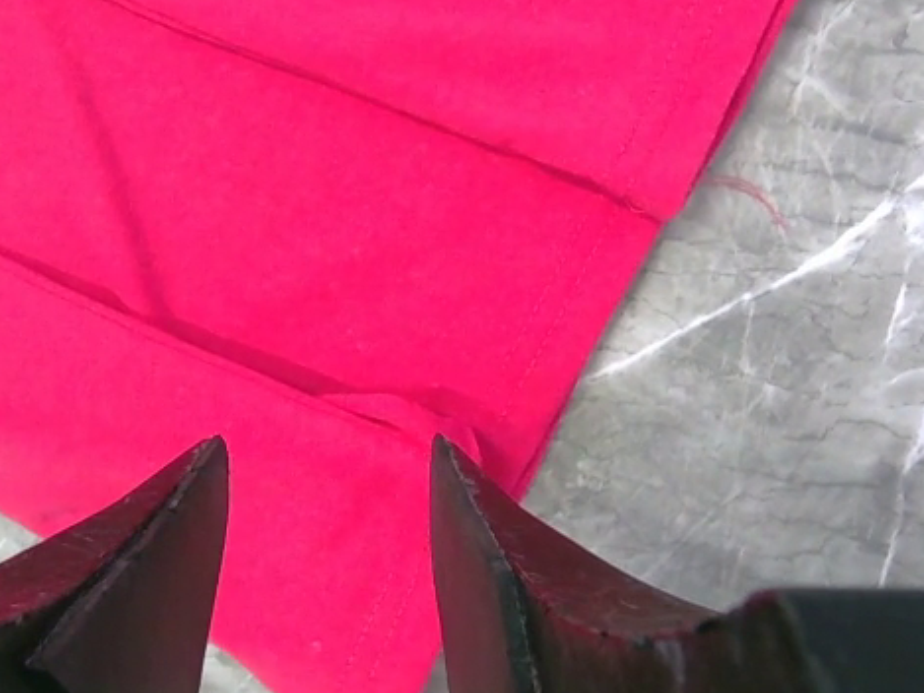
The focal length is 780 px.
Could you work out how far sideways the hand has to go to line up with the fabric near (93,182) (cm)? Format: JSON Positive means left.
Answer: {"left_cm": 7.6}
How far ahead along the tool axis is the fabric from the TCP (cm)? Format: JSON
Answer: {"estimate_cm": 11.4}
